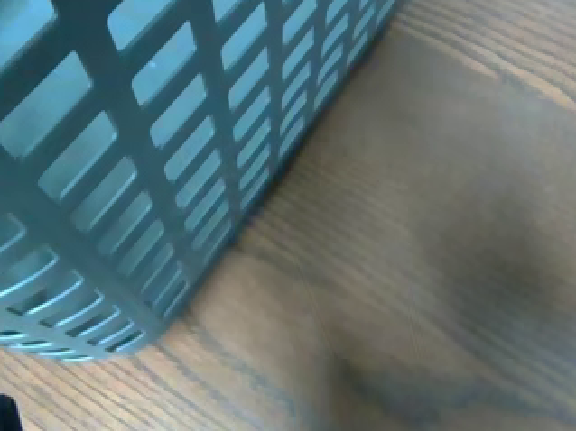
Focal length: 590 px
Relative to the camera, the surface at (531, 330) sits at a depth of 308 mm.
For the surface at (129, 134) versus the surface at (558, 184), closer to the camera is the surface at (129, 134).
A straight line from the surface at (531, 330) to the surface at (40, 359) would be 264 mm long.
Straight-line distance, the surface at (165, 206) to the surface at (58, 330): 61 mm.
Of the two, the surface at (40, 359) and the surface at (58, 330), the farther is the surface at (40, 359).
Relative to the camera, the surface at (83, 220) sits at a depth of 170 mm.
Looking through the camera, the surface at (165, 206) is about 212 mm away.
